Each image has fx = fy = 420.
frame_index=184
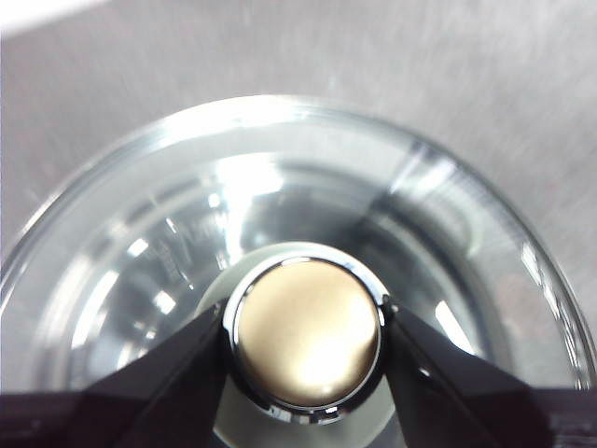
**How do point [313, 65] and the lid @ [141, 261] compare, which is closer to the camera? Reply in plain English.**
Of point [313, 65] and the lid @ [141, 261], the shallower in depth is the lid @ [141, 261].

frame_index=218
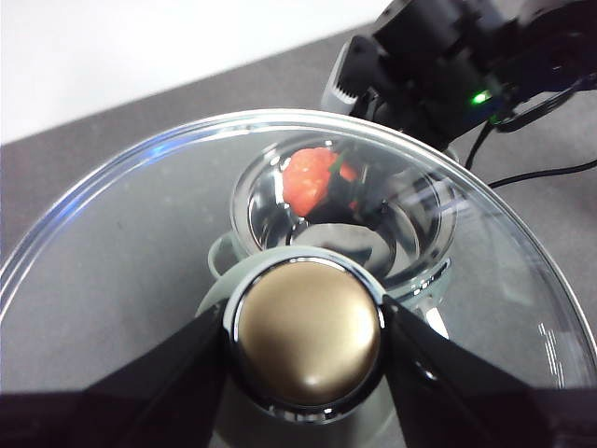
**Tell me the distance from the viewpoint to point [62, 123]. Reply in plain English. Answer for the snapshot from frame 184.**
The camera depth at point [62, 123] is 0.444 metres.

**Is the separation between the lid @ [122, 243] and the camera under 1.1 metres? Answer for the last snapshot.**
Yes.

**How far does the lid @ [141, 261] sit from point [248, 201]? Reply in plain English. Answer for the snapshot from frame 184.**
The distance from point [248, 201] to the lid @ [141, 261] is 0.056 metres.

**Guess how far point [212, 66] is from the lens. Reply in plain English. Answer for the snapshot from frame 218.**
In camera coordinates, point [212, 66] has a depth of 0.823 metres.

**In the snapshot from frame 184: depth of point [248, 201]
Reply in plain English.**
Point [248, 201] appears at a camera distance of 0.201 metres.

